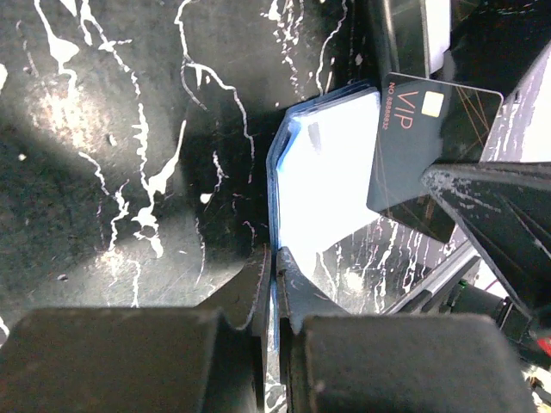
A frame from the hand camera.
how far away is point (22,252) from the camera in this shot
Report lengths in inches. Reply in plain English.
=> 4.8 in, roughly.
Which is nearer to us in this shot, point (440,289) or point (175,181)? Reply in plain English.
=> Point (175,181), by the look of it.
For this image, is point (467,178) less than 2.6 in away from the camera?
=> no
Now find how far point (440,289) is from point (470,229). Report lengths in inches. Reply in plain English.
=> 13.8 in or so.
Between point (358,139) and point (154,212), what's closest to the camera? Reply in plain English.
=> Point (154,212) sits closer.
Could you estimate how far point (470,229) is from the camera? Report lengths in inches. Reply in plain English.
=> Estimated at 6.4 in.
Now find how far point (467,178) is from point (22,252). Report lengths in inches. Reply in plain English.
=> Looks like 7.3 in.
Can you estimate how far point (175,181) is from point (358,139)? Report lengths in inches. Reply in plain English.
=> Somewhere around 4.2 in.
